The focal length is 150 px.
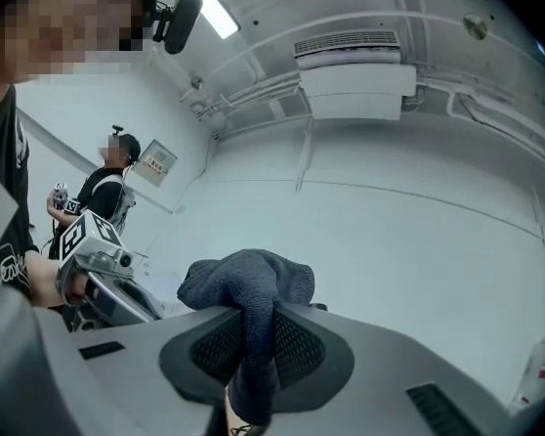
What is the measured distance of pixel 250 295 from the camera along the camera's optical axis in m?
0.088

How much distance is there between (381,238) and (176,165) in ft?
8.900

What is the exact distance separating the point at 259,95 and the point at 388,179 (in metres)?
1.778

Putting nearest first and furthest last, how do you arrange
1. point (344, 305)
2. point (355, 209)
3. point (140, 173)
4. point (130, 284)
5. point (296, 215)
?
point (130, 284), point (344, 305), point (355, 209), point (296, 215), point (140, 173)

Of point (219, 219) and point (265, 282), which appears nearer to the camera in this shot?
point (265, 282)

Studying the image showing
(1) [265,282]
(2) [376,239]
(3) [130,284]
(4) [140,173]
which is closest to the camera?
(1) [265,282]

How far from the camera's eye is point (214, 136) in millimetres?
2475

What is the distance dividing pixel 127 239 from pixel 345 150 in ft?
9.775

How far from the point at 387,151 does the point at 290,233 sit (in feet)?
4.047

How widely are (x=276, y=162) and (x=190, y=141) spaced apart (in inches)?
63.64

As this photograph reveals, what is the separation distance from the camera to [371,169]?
117.1 cm

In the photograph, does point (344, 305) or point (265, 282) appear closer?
point (265, 282)

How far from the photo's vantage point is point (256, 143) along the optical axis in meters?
2.117

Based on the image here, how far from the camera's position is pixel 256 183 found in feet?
5.428

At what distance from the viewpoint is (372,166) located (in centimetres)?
117.8

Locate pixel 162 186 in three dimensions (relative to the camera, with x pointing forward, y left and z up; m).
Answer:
(1.896, 1.669, 0.515)

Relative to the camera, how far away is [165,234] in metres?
1.955

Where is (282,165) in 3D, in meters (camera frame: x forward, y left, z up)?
(1.624, -0.120, 0.588)

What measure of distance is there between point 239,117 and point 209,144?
2.434 ft

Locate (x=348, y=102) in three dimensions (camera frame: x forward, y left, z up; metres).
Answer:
(1.152, -0.737, 1.104)

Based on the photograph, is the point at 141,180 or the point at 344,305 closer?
the point at 344,305

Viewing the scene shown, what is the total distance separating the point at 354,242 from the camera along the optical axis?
96.1cm

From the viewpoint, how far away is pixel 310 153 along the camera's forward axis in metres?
1.558
